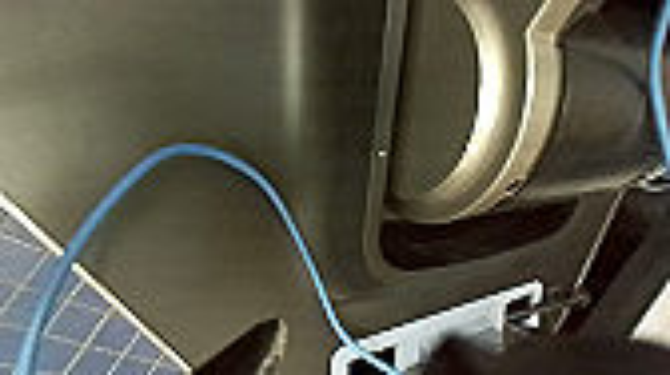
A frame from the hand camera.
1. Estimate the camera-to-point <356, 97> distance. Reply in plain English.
From where the picture was taken, point <356, 97> is about 7 in away.
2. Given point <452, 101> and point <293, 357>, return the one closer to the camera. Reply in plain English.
Between point <293, 357> and point <452, 101>, the nearer to the camera turns out to be point <452, 101>.
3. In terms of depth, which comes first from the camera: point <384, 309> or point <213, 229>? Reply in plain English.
In the depth comparison of point <384, 309> and point <213, 229>, the closer one is point <213, 229>.
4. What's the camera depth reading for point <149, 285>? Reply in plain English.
Seen from the camera, point <149, 285> lies at a depth of 7 in.
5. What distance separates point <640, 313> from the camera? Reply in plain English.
Relative to the camera, point <640, 313> sits at a depth of 33 in.
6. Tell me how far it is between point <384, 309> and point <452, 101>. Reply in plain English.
Straight-line distance, point <384, 309> to point <452, 101>: 6 in.
